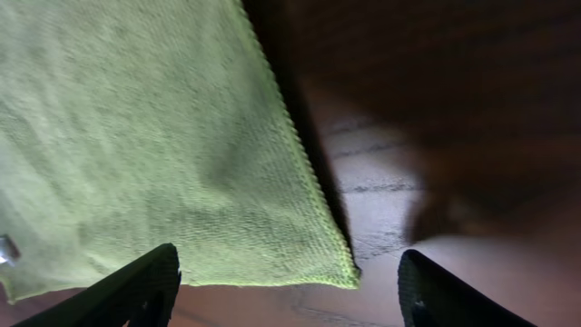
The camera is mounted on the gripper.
Along the tool axis, the green cloth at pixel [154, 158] sits beyond the tool tip by 5.0 centimeters.
In the photo, the green cloth is found to the left of the gripper.
